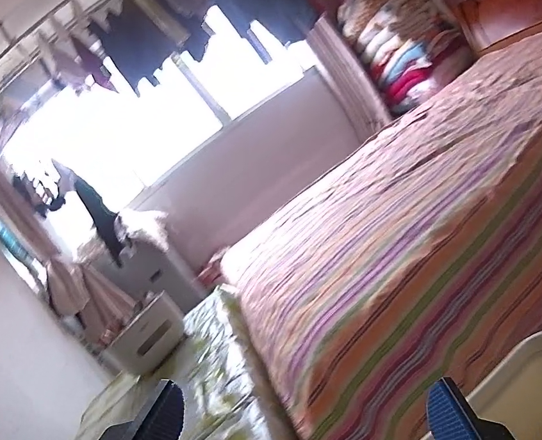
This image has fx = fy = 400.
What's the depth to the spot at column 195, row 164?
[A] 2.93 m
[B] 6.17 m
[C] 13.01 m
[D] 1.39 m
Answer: [A]
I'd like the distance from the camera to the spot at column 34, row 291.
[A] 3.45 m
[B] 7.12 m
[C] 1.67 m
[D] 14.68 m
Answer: [C]
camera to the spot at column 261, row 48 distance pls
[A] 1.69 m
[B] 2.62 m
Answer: [B]
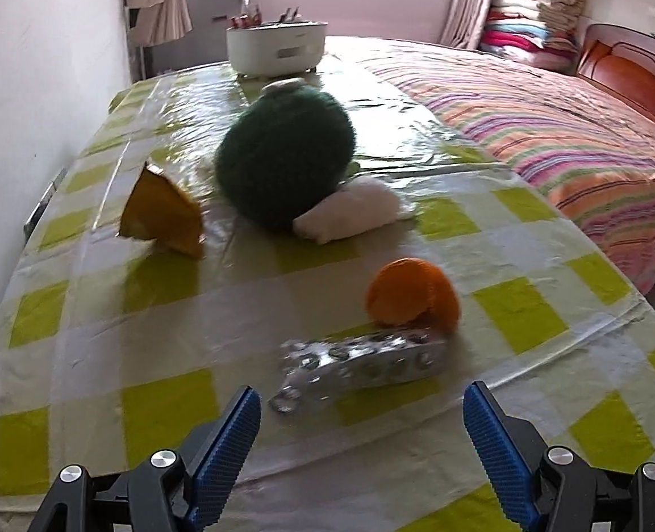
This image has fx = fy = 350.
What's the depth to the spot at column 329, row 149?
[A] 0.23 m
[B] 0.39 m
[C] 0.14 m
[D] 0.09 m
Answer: [A]
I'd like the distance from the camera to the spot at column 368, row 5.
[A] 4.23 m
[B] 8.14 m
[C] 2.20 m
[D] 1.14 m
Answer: [C]
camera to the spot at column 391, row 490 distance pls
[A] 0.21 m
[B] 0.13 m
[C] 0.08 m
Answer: [B]
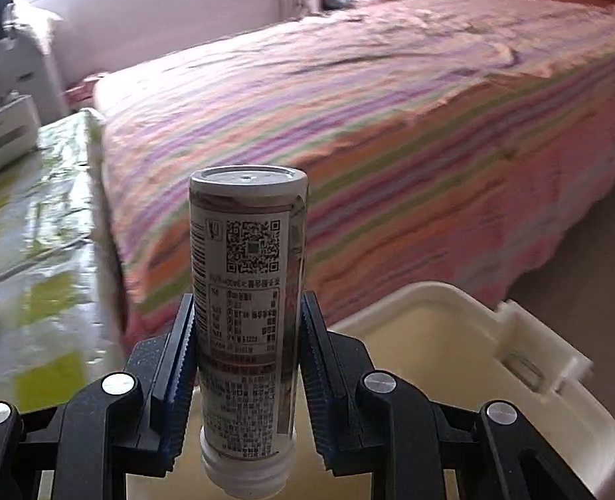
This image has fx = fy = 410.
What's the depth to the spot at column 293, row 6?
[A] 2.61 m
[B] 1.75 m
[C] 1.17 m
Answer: [A]
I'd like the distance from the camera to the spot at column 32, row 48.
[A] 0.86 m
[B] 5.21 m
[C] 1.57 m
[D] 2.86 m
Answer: [C]
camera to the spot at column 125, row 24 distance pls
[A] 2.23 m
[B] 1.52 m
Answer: [A]
